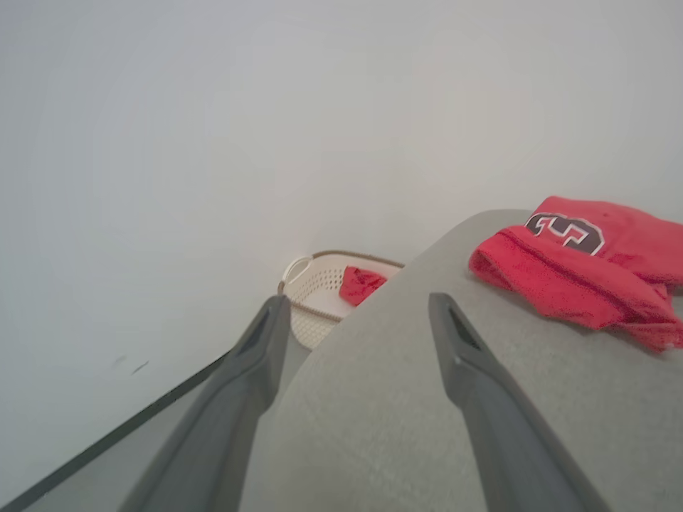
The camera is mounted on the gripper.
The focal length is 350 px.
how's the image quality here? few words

soft, hazy and low contrast

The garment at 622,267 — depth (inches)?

11.4 inches

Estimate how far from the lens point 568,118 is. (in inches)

24.0 inches

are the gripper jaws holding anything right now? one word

No

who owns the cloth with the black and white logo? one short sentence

Can't tell who owns it from a photo.

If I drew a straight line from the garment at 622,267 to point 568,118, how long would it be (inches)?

17.8 inches

